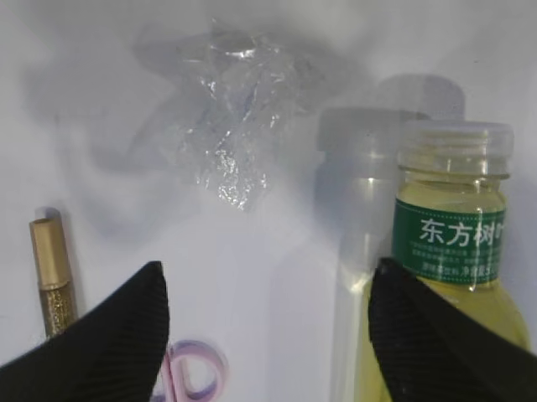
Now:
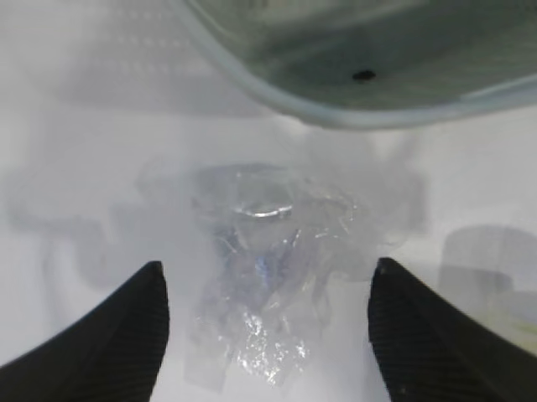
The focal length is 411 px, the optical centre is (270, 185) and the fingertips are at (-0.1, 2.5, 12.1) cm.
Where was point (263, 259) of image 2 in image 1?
[233, 95]
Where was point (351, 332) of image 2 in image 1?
[300, 160]
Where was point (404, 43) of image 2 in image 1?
out of view
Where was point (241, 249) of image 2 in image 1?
[215, 85]
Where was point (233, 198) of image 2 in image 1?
[209, 40]
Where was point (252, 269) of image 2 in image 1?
[225, 105]
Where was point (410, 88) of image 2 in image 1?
out of view
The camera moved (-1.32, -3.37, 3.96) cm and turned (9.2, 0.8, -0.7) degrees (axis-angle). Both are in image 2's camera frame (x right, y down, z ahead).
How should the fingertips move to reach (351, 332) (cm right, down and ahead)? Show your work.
Same point in image 1: (300, 160)
Lens distortion: small
Without the rotation = (300, 160) rotated by (-9.2, -0.8, 0.7) degrees = (294, 226)
Shift in y = 226 - 332 = -106 px
Pixels from centre = 226 - 185 = 41 px
Depth = (focal length × move down - pixels from centre × move ahead) / shift = (411 × (-3.37) - 41 × 3.96) / (-106) = (-1385.07 - 162.36) / (-106) = -1547.43 / (-106) = 14.6 cm
Right of the camera = (x - centre x) × depth / focal length = (351 - 270) × 14.6 / 411 = 2.9 cm
Down from the camera = (y - centre y) × depth / focal length = (332 - 185) × 14.6 / 411 = 5.2 cm
From the fingertips = (right, down, depth) - fingertips = (2.9, 5.2, 14.6) - (-0.1, 2.5, 12.1) = (3.0, 2.7, 2.5) cm
Would the fingertips close on that exact spot? no
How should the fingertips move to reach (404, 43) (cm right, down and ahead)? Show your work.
Same point in image 1: out of view, so can't triangulate
Depth ≈ 14.5 cm
Right of the camera = (x - centre x) × depth / focal length = (404 - 270) × 14.5 / 411 = 4.7 cm
Down from the camera = (y - centre y) × depth / focal length = (43 - 185) × 14.5 / 411 = -5.0 cm
From the fingertips = (right, down, depth) - fingertips = (4.7, -5.0, 14.5) - (-0.1, 2.5, 12.1) = (4.8, -7.5, 2.4) cm
Would the fingertips close on that exact spot? no
